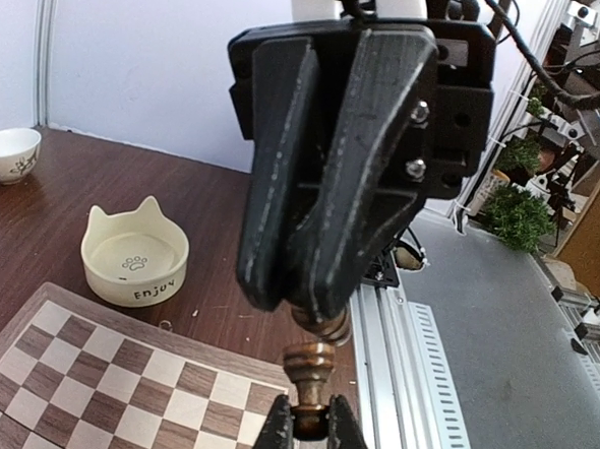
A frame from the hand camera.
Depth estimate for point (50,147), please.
About 54.3 centimetres.
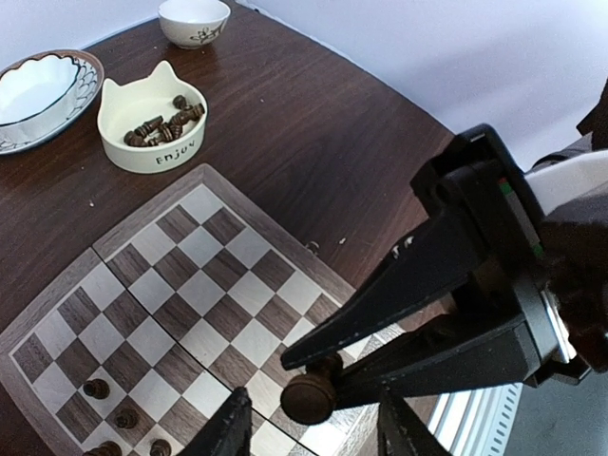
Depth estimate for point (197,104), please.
About 33.0 centimetres.
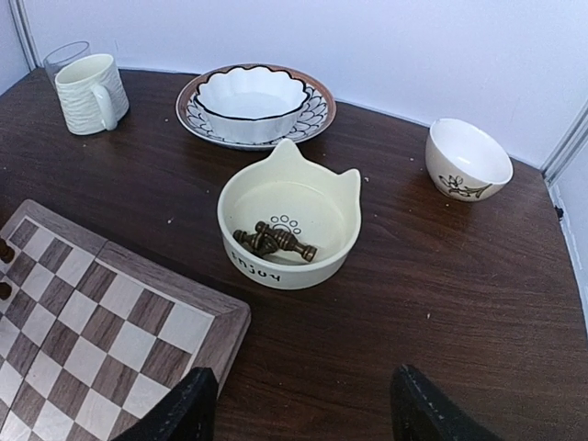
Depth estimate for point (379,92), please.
About 47.1 centimetres.
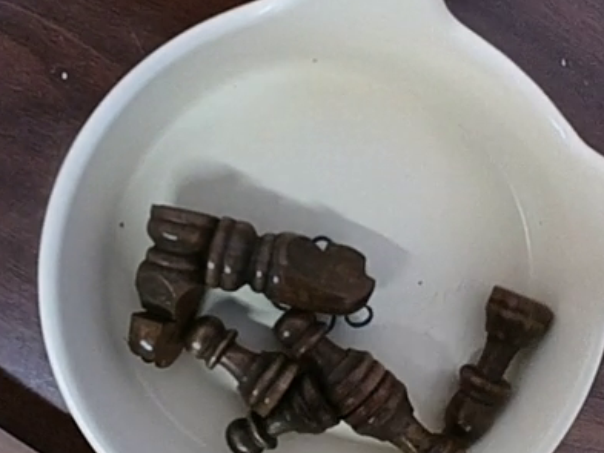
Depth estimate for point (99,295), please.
About 11.6 centimetres.
